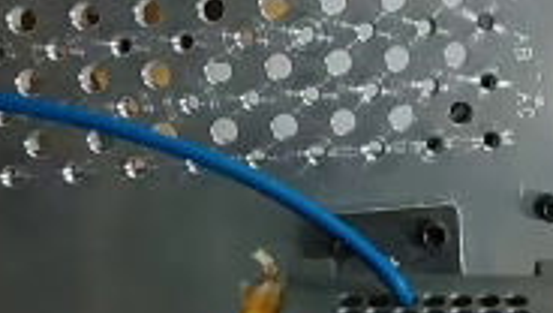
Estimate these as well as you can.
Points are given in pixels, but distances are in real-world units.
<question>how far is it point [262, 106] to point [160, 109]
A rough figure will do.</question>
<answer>About 3 centimetres.</answer>
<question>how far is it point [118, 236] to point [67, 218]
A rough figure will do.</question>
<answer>About 2 centimetres.</answer>
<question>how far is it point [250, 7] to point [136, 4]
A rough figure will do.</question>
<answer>About 4 centimetres.</answer>
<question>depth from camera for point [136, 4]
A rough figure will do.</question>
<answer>About 31 centimetres.</answer>
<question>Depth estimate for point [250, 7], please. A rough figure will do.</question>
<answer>About 30 centimetres.</answer>
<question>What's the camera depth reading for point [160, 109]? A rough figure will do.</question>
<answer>About 31 centimetres.</answer>
